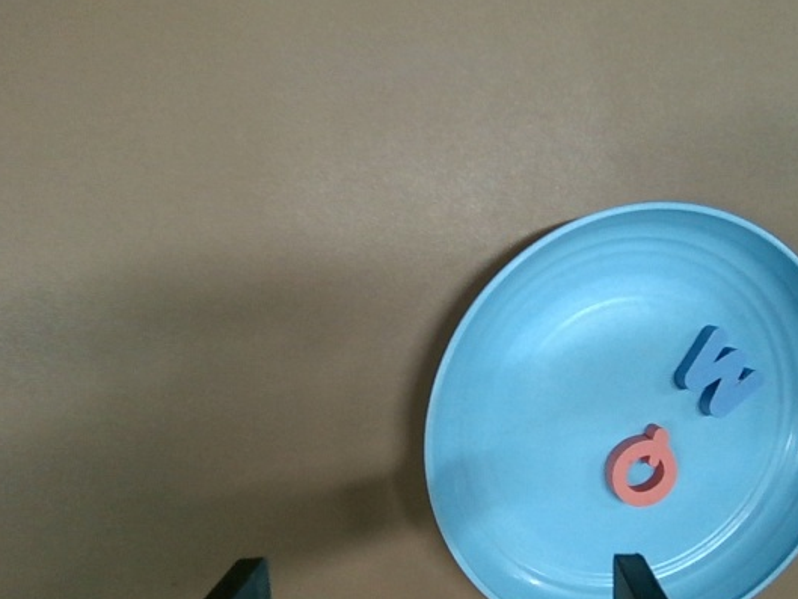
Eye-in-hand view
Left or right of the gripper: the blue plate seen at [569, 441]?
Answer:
right
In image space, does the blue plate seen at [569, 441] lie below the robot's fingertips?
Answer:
no
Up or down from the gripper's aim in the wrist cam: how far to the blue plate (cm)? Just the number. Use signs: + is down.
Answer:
-0.6
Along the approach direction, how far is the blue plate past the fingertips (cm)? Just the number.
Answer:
10.5
